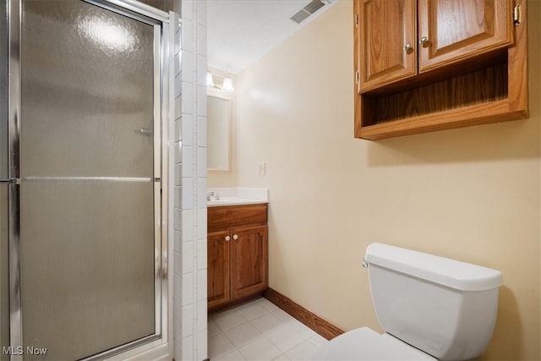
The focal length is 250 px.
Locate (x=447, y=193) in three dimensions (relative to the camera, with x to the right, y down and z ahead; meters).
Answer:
(0.83, 0.06, 1.16)

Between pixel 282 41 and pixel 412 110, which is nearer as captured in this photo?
pixel 412 110

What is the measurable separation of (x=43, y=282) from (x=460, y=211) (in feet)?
6.39

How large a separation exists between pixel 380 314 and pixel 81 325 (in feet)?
4.82

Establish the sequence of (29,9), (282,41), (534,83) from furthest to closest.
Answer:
(282,41), (29,9), (534,83)

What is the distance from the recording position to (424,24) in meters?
1.04

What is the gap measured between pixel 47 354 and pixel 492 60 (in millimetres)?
2341

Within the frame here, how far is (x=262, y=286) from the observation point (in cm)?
223

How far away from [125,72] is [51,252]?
97 centimetres

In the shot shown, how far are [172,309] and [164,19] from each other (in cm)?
166

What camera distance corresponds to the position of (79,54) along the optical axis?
4.02 feet

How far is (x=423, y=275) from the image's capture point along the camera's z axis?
99 cm

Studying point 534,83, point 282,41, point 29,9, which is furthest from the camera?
point 282,41

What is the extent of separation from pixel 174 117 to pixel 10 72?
68 cm

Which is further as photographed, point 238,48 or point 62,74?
point 238,48

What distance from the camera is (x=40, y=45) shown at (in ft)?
3.75

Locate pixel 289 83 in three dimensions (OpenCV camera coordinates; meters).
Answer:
(0.15, -0.79, 2.03)

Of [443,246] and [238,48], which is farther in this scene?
[238,48]

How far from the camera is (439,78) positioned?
3.75 ft

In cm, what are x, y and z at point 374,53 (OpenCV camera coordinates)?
(51, -62, 122)

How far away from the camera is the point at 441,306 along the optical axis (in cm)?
95

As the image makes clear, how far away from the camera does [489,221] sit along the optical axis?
104 cm

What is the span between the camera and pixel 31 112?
1.13 metres
